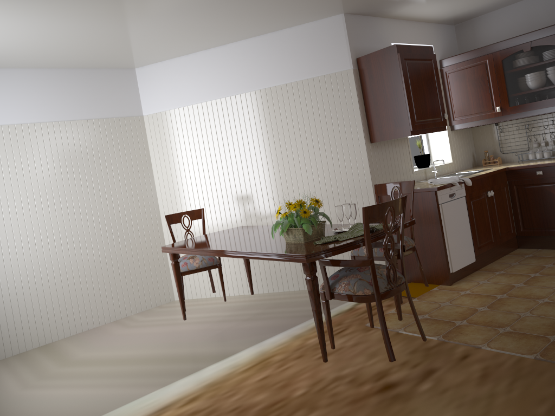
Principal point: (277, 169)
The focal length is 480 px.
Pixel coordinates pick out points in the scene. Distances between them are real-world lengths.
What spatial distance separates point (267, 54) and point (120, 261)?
8.05ft

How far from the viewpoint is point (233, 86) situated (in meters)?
4.65

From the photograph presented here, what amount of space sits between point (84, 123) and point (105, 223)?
3.23 ft

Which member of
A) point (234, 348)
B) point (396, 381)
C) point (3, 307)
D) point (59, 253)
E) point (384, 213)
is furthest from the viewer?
point (59, 253)

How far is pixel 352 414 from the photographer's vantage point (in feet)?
7.33

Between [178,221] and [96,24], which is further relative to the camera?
[178,221]

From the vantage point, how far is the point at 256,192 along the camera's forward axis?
4.64 m

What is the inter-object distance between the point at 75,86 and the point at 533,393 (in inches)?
170

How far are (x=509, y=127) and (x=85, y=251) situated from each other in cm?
451

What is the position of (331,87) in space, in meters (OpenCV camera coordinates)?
(0.49, -0.75, 4.35)

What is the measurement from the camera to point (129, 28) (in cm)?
374

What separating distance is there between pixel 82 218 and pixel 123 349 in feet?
4.50

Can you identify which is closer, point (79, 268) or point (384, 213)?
point (384, 213)

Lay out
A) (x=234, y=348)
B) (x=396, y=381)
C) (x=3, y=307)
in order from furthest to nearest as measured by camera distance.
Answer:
1. (x=3, y=307)
2. (x=234, y=348)
3. (x=396, y=381)

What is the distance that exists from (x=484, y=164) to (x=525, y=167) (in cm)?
80

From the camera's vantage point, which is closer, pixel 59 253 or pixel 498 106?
pixel 59 253

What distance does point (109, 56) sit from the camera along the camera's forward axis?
438cm

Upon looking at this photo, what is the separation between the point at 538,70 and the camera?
175 inches

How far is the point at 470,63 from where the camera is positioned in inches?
194

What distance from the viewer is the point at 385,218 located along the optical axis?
231 cm

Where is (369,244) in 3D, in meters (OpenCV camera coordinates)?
(0.44, 0.36, 2.27)

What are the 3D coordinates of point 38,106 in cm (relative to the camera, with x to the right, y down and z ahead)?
(-218, -58, 436)

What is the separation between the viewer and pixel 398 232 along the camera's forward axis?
306 centimetres
